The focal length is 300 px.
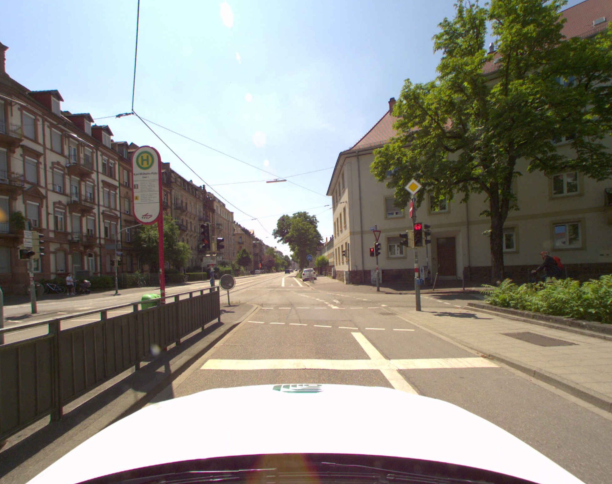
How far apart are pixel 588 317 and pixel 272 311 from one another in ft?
28.0

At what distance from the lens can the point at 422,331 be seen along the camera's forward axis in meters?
7.24

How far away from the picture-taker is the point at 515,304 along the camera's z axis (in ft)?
28.7

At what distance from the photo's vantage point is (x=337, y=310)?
10982 mm

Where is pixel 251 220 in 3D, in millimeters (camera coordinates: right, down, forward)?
(-4548, -1699, 25128)

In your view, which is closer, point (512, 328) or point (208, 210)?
point (512, 328)

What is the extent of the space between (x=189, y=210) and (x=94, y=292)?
36748mm

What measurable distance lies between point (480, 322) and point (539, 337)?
182 cm

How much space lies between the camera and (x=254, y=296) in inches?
666

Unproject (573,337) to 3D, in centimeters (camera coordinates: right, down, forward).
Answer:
(515, 183, 593)

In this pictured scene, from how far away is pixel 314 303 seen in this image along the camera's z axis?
42.7 ft

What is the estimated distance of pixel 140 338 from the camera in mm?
4226

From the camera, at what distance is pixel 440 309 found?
10.5 m

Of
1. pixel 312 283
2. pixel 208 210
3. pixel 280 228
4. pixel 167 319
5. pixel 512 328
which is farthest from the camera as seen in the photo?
pixel 208 210

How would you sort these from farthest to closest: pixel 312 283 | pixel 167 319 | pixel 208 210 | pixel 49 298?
pixel 208 210, pixel 312 283, pixel 49 298, pixel 167 319

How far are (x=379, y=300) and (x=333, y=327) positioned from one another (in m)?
6.46

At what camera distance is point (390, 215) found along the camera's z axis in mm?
23678

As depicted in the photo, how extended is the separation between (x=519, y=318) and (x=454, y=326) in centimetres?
177

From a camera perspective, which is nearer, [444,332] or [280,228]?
[444,332]

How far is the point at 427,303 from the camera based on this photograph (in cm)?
1233

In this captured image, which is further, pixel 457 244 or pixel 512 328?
pixel 457 244

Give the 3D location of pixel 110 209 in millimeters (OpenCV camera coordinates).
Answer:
(-22723, -3637, 34559)

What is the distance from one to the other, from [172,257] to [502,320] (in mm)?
36655
